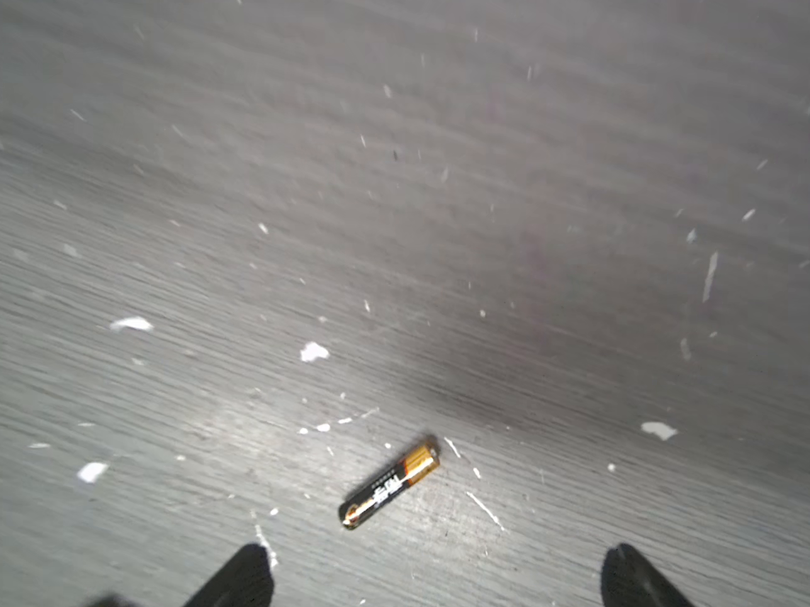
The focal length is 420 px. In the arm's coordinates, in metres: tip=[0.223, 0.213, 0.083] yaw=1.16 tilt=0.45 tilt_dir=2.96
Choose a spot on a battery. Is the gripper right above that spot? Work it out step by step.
Battery: pixel (417, 462)
Going straight down, the gripper lands at: (454, 455)
Gap right in the picture ≈ -0.013 m
Gap up in the picture ≈ 0.000 m
Picture right, in the arm's axes = (cos(yaw), sin(yaw)) = (cos(1.16), sin(1.16)) = (0.399, 0.917)
Picture up, in the arm's axes = (-sin(yaw), cos(yaw)) = (-0.917, 0.399)
Move = gap right × picture right + gap up × picture up = -0.013 × (0.399, 0.917) + 0.000 × (-0.917, 0.399) = (-0.005, -0.012) m
Goal = tip + move = (0.223, 0.213) + (-0.005, -0.012) = (0.218, 0.201) m
Length of the move = √((-0.005)² + (-0.012)²) = 0.013 m
Lined up (within 0.02 m)? 0.013 < 0.02, so yes
